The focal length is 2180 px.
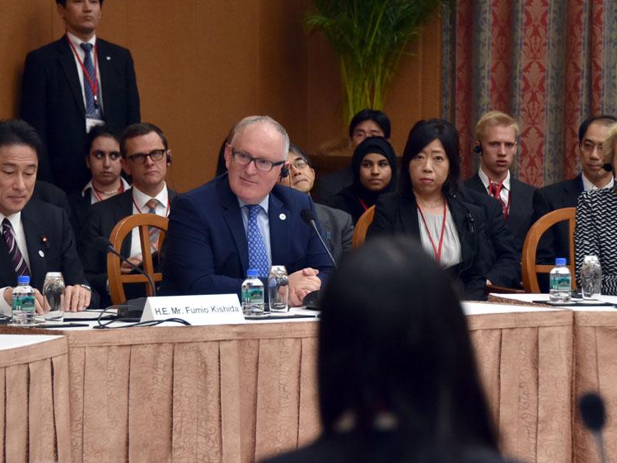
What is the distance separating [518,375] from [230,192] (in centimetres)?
160

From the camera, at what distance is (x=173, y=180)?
45.6 ft

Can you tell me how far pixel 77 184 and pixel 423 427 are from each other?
30.2 ft

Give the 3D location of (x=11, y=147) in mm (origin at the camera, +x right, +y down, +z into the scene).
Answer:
(-1005, -283, 7382)

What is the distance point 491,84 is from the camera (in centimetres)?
1528

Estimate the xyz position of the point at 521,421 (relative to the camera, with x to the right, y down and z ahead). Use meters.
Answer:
(0.61, 0.55, 6.26)

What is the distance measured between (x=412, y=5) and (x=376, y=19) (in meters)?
0.27

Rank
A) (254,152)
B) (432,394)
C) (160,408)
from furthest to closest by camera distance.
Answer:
(254,152), (160,408), (432,394)

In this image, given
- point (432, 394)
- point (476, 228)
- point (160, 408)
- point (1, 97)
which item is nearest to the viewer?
point (432, 394)

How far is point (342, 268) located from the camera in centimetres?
233

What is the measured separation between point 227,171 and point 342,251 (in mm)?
2115

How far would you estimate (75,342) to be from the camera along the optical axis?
573 centimetres

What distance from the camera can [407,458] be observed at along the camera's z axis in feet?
7.51

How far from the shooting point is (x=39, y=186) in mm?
9806

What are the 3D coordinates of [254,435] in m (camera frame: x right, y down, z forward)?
(-0.15, 0.57, 6.05)

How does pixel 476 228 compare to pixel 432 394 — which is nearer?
pixel 432 394

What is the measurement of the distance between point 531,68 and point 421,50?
3.02 ft

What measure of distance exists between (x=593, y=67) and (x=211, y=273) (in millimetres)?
7901

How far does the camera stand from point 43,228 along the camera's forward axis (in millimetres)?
7698

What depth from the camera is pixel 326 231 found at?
9609 mm

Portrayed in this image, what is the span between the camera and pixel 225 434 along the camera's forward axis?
594cm

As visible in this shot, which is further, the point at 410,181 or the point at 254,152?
the point at 410,181

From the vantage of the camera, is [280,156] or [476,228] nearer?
[280,156]
